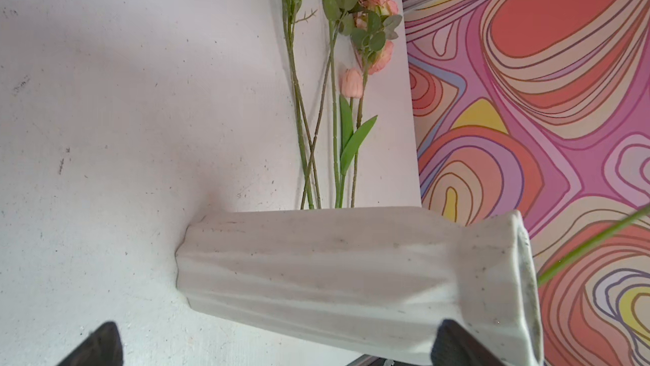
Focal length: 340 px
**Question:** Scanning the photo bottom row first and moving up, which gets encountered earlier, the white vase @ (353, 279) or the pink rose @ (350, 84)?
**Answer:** the white vase

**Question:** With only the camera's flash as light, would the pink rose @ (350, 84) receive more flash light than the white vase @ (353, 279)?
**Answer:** no

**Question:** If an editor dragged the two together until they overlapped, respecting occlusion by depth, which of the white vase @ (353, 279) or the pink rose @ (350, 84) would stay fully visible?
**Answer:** the white vase

